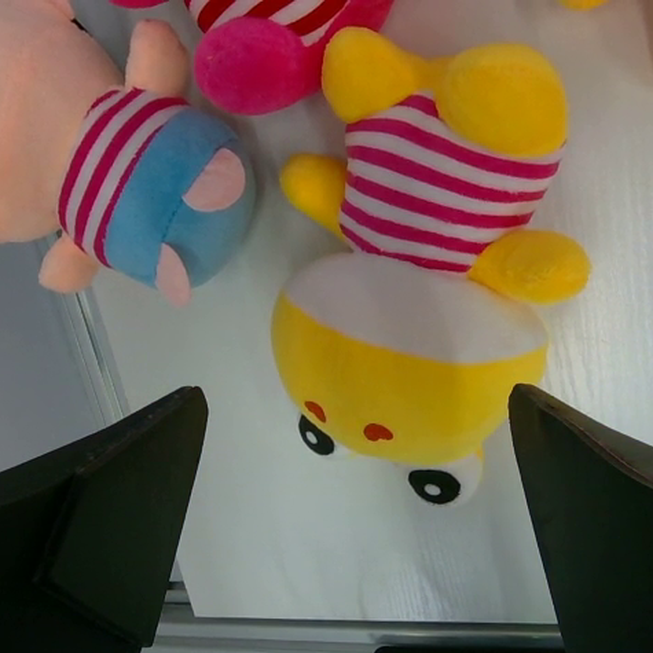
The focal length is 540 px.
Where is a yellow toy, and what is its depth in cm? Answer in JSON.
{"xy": [407, 336], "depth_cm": 20.0}
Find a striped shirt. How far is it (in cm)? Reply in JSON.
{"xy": [432, 198], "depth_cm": 20.0}
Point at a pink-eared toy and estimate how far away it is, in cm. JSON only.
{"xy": [37, 143], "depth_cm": 22.6}
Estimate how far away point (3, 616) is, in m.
0.068
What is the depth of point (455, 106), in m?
0.184
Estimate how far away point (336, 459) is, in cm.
31.3
